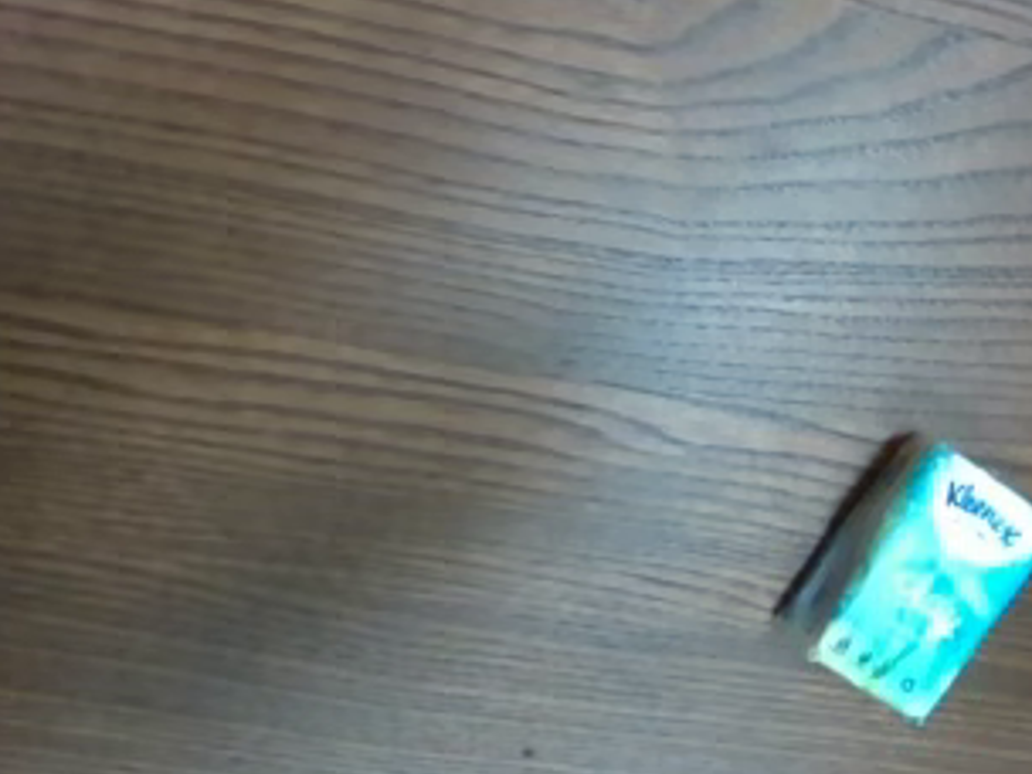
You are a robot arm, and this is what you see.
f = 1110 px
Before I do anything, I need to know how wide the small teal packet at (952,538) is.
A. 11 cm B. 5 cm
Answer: B. 5 cm
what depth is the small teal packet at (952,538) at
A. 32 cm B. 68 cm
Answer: A. 32 cm
